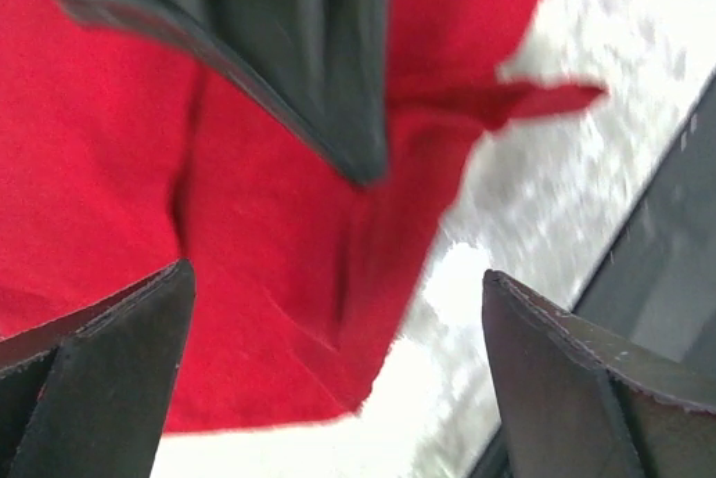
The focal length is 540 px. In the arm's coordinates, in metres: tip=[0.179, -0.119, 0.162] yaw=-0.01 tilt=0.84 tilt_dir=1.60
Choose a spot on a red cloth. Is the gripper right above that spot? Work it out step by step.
Red cloth: at (87, 157)
Going straight down, the gripper lands at: (361, 235)
Gap right in the image ≈ -0.151 m
Gap up in the image ≈ 0.041 m
Image right, in the arm's axes = (cos(yaw), sin(yaw)) = (cos(-0.01), sin(-0.01)) = (1.000, -0.010)
Image up, in the arm's axes = (-sin(yaw), cos(yaw)) = (0.010, 1.000)
Move = gap right × image right + gap up × image up = -0.151 × (1.000, -0.010) + 0.041 × (0.010, 1.000) = (-0.151, 0.043) m
Goal = tip + move = (0.179, -0.119) + (-0.151, 0.043) = (0.028, -0.076) m
Distance to move = √((-0.151)² + 0.043²) = 0.157 m
Lined up (within 0.02 m)? 0.157 ≥ 0.02, so no
